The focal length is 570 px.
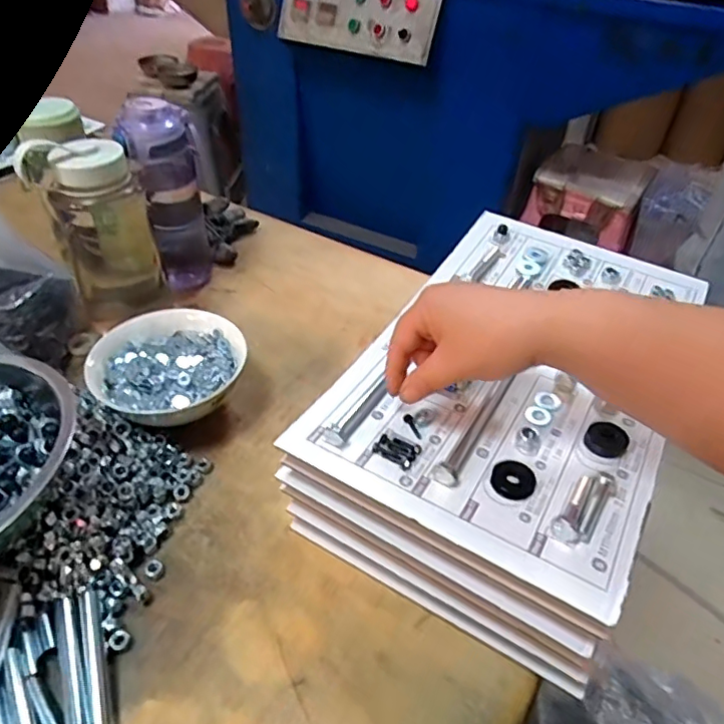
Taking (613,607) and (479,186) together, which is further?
(479,186)

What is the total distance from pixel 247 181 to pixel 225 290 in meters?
1.502

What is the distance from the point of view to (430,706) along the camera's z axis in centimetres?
37.4

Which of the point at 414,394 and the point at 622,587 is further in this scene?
the point at 414,394

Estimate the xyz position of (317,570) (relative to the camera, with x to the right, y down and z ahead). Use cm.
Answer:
(-3.4, 16.1, 43.8)

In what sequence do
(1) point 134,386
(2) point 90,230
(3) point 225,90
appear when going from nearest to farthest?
1. (1) point 134,386
2. (2) point 90,230
3. (3) point 225,90

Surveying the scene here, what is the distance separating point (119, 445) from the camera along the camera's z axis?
49.1 cm

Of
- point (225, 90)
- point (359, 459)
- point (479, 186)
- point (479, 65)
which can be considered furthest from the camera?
point (225, 90)

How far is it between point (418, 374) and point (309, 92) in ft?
5.223

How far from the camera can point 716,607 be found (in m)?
1.179

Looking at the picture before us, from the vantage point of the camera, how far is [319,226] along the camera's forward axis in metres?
2.064

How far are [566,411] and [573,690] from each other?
0.629ft

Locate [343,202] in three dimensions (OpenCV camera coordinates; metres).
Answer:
(-0.064, -0.556, 1.970)

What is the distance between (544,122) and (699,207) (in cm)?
97.5

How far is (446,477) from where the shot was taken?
382 millimetres

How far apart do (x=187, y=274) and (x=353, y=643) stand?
1.663ft

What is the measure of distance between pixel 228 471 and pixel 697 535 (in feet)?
3.760

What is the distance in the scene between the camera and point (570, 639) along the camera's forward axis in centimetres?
34.5

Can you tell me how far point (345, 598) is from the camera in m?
0.423

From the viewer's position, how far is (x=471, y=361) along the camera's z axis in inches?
14.54

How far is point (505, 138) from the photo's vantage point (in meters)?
1.555

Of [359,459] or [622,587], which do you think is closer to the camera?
[622,587]

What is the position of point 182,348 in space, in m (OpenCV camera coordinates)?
(-0.173, -0.013, 0.546)
